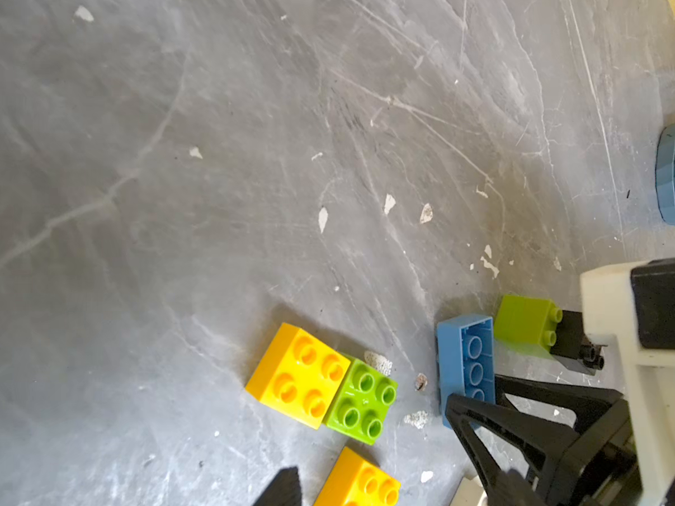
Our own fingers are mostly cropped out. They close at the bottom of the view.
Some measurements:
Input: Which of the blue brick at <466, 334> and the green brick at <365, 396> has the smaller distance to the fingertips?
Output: green brick
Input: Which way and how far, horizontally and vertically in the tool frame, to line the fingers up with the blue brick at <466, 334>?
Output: 45 mm to the right, 44 mm down
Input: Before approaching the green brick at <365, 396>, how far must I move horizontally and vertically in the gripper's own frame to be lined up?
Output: 13 mm to the left, 43 mm down
